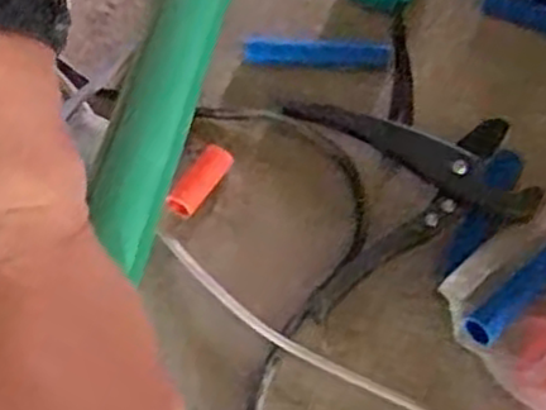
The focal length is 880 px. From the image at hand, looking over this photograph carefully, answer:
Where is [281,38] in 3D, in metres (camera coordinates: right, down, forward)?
(0.006, -0.125, 0.658)

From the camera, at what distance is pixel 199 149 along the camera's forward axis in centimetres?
61.7

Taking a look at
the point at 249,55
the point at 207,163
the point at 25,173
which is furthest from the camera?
the point at 249,55

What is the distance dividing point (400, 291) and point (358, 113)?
13.2cm

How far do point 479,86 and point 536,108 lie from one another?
4.5 cm

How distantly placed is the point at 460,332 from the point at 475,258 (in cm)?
4.6

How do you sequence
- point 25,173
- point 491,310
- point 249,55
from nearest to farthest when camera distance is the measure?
1. point 25,173
2. point 491,310
3. point 249,55

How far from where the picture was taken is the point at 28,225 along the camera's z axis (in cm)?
23.7

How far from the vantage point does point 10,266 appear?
230 mm

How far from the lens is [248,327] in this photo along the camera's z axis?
565mm

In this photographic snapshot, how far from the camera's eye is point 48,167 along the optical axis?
24.7 cm

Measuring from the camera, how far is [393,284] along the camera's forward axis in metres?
0.58

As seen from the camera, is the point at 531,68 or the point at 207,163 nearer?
the point at 207,163

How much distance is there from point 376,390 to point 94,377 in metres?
0.34

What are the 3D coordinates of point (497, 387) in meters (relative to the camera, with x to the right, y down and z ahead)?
(0.135, 0.110, 0.555)

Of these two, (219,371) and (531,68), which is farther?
(531,68)

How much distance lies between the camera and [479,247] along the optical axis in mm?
566

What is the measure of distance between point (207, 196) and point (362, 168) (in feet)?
0.36

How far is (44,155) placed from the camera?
246mm

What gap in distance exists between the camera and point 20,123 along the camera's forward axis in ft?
0.79

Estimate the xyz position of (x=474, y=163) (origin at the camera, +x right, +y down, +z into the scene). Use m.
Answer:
(0.132, -0.027, 0.591)

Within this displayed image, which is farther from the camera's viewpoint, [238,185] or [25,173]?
[238,185]

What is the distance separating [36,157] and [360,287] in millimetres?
367
